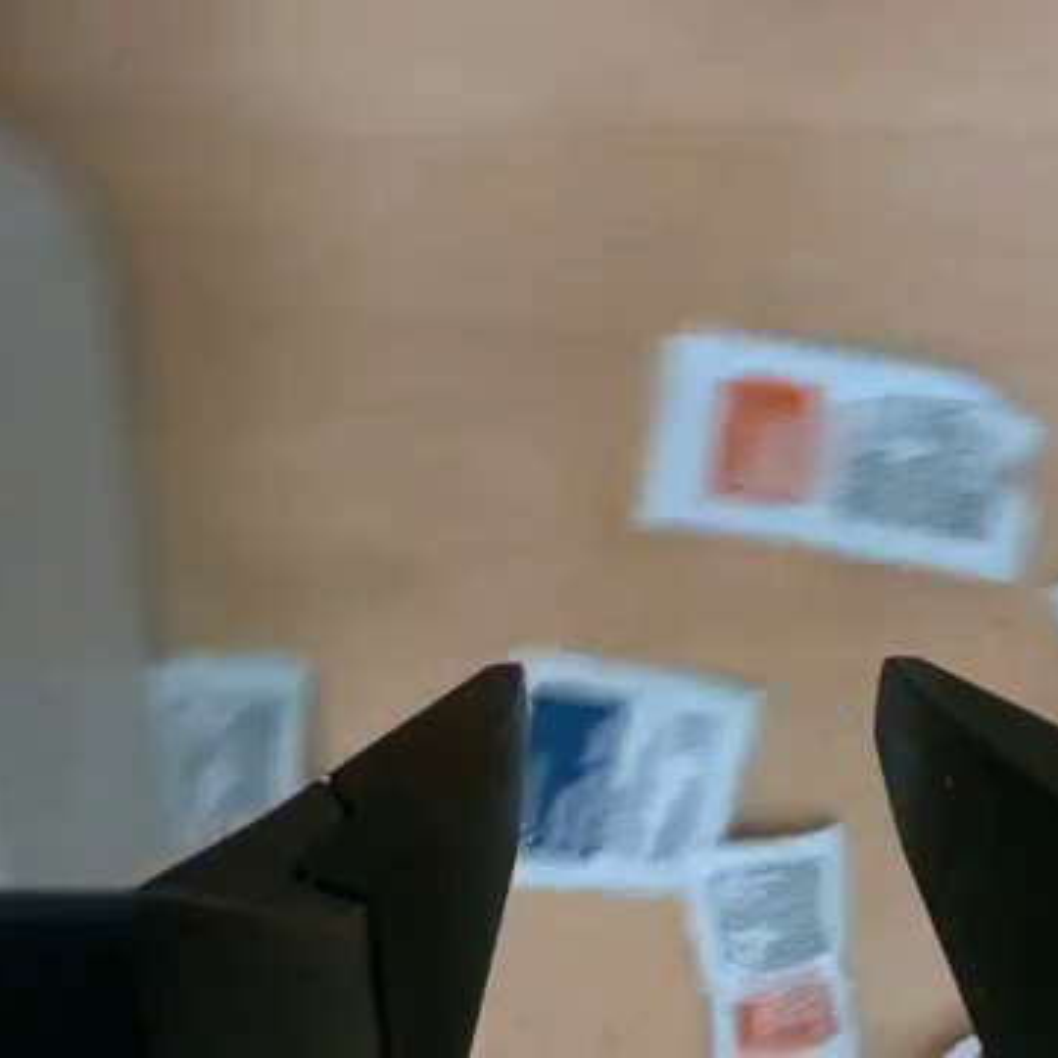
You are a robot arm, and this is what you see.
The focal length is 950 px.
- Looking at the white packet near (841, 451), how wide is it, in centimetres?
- 3.3 cm.
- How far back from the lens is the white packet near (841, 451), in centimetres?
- 15.5 cm.
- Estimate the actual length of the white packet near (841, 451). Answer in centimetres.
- 6.0 cm.
